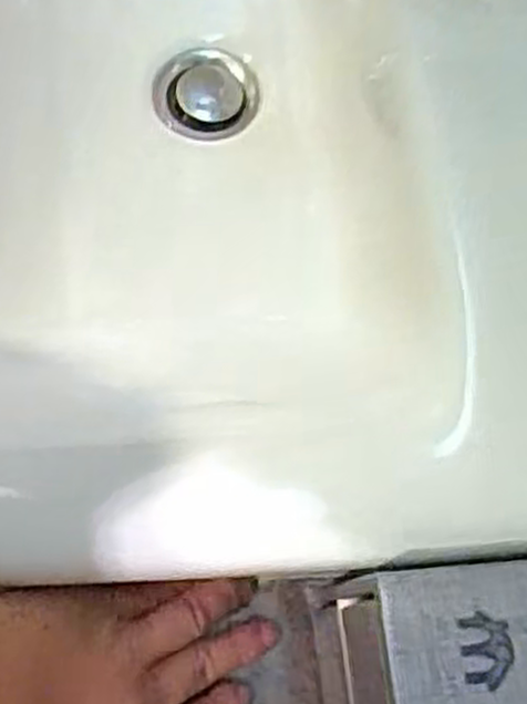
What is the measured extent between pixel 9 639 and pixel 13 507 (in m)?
0.053

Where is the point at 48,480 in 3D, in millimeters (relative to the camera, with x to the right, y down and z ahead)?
(-80, 47, 320)

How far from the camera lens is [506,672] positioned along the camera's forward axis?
0.268 meters

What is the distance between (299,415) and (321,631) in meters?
0.103

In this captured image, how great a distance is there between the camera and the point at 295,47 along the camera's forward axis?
0.487 m

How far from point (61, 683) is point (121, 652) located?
0.094ft

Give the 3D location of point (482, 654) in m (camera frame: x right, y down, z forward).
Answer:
(0.062, 0.087, 0.269)

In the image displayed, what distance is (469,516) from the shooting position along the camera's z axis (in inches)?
12.28

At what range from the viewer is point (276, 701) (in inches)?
15.05

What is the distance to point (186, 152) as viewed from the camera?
0.498 meters

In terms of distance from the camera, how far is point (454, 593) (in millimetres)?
273

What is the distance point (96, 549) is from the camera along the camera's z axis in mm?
298

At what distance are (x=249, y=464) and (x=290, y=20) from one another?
28.7 centimetres

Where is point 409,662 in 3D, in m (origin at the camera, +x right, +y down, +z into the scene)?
(0.041, 0.089, 0.267)

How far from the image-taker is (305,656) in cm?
38.5

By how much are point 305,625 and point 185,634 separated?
6.3cm

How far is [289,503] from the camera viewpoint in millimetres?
310
